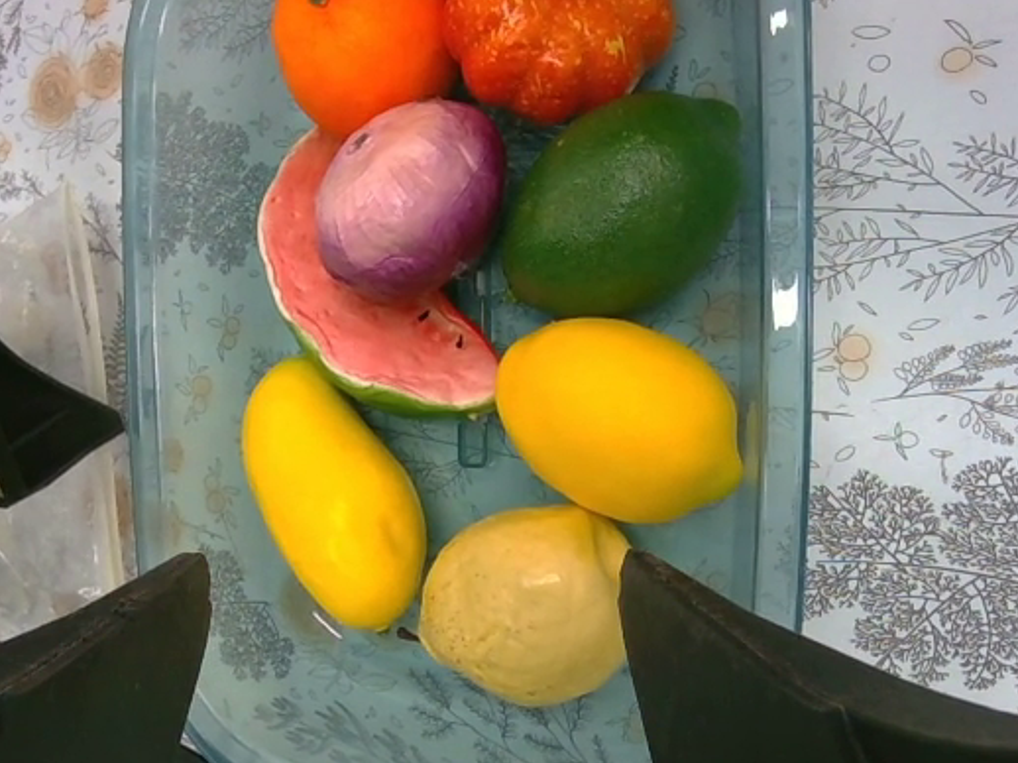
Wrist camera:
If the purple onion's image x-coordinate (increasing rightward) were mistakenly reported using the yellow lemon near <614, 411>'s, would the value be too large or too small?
Too large

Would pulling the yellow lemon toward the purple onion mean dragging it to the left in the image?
Yes

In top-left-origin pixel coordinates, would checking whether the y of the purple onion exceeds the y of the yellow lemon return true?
No

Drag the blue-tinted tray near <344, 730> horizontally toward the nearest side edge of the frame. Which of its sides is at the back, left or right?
Right

